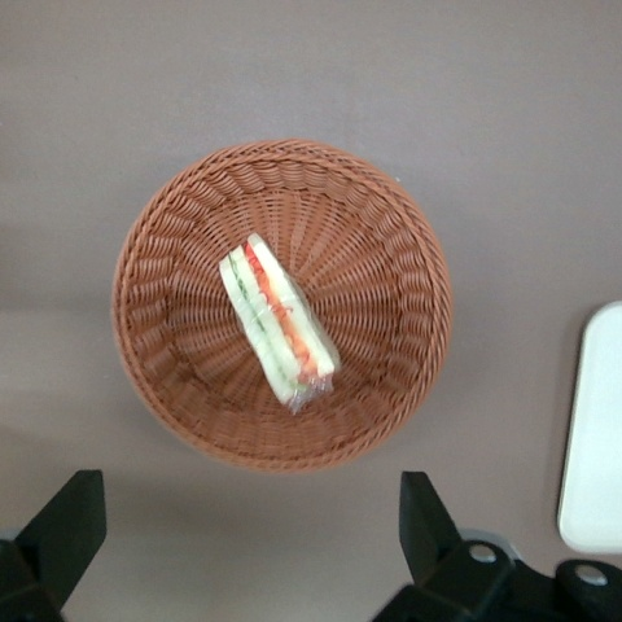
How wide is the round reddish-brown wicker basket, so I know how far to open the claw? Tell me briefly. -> Side to side, the width of the round reddish-brown wicker basket is about 0.290m.
